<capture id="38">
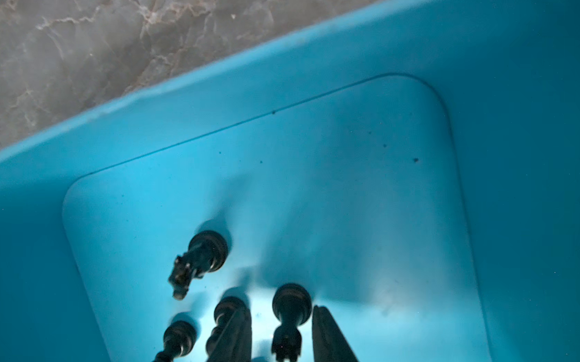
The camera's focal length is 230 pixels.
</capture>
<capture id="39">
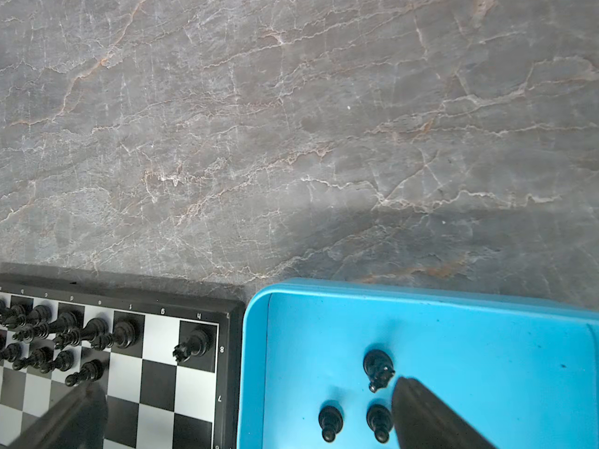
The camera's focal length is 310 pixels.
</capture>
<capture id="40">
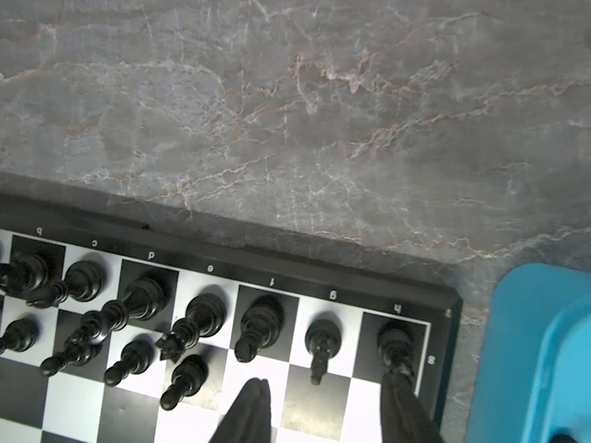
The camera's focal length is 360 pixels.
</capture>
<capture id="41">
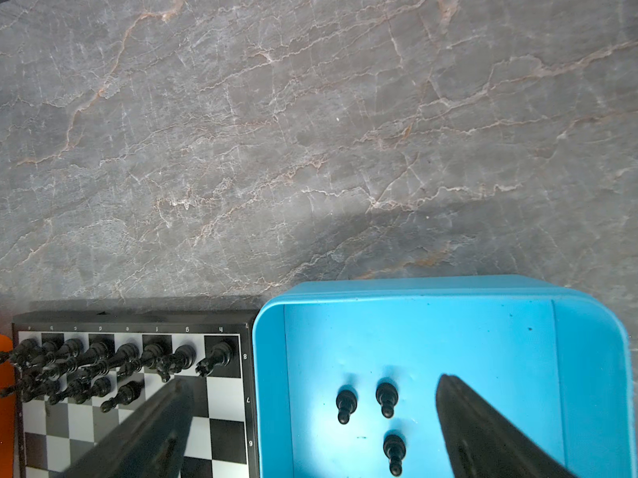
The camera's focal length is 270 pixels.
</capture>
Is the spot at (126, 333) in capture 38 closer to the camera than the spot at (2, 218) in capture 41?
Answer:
Yes.
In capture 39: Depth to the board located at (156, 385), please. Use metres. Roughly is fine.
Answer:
Around 0.23 m.
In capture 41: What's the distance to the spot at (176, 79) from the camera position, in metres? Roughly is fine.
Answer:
Around 0.24 m.
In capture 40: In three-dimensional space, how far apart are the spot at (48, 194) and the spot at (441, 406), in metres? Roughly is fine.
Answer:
Around 0.24 m.
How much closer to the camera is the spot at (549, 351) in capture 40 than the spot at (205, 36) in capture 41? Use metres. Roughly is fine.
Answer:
0.11 m.
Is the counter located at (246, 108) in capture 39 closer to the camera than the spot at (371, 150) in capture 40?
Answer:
No.
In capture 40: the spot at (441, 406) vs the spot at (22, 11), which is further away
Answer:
The spot at (22, 11).
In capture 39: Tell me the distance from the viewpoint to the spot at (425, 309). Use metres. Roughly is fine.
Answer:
Around 0.21 m.
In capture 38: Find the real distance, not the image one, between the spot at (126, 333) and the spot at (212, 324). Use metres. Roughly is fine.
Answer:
Around 0.05 m.
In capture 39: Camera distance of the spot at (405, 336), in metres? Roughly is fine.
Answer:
Around 0.21 m.
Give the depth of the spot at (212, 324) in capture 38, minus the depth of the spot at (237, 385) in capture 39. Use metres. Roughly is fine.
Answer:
-0.11 m.
